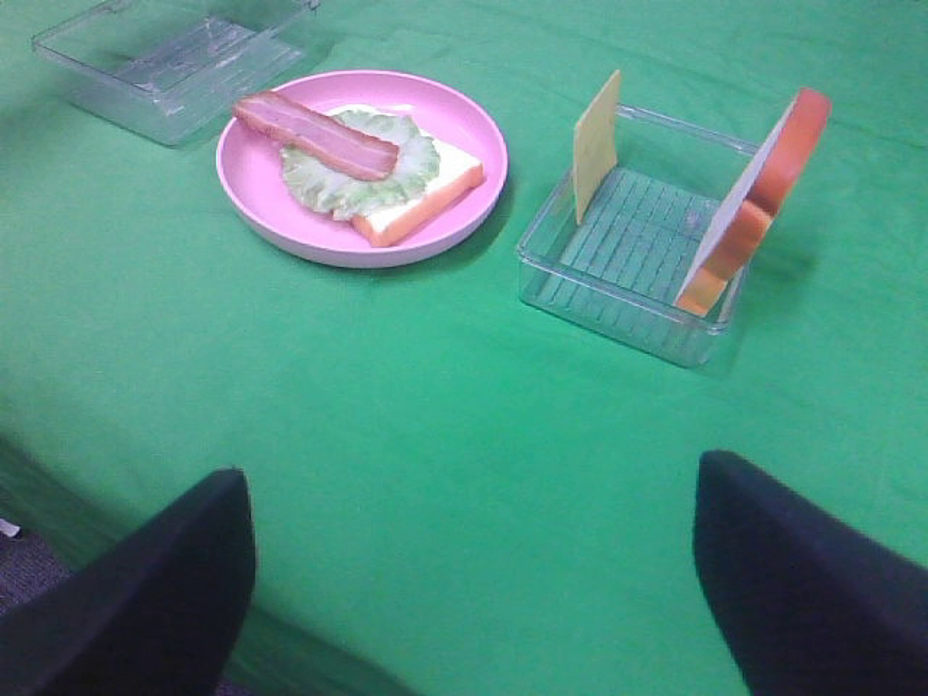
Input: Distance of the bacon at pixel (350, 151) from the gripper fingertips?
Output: The separation between the fingertips and the bacon at pixel (350, 151) measures 43cm.
